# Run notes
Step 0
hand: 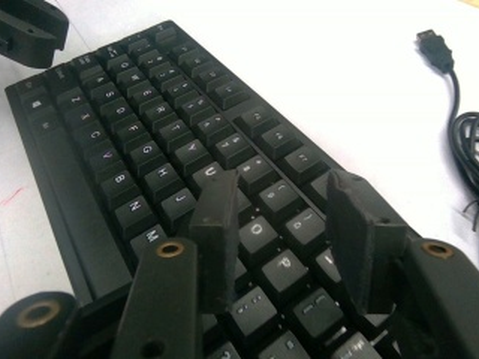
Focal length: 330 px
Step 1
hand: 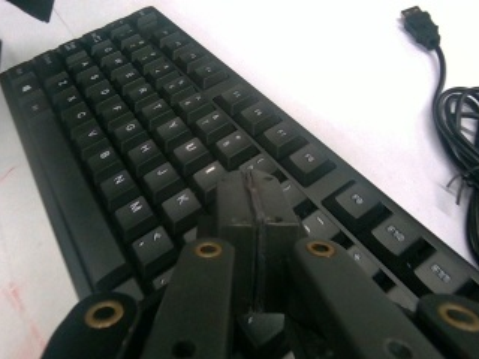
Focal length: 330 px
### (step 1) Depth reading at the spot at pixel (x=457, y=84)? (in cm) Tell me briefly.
Depth: 21.1 centimeters.

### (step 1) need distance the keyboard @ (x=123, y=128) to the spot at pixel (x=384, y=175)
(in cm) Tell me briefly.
Roughly 13.8 centimeters in a straight line.

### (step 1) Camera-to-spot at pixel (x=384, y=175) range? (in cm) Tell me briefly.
Depth: 17.2 centimeters.

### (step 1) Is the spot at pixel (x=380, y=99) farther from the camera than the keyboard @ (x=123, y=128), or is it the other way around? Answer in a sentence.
I'd go with the spot at pixel (x=380, y=99).

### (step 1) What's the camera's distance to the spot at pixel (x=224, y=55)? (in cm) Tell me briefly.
Roughly 23.6 centimeters from the viewpoint.

